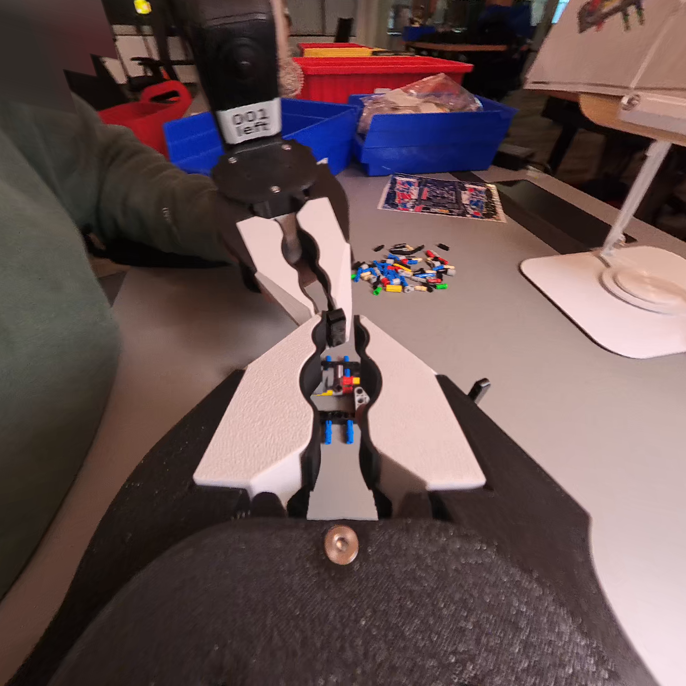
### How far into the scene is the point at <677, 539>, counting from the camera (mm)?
173 mm

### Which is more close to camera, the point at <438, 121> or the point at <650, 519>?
the point at <650, 519>

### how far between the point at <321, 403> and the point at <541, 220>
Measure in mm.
469 mm

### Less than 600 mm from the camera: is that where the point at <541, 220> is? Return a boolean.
true

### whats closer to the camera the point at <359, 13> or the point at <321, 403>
the point at <321, 403>

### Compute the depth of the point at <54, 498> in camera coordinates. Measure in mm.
178 mm

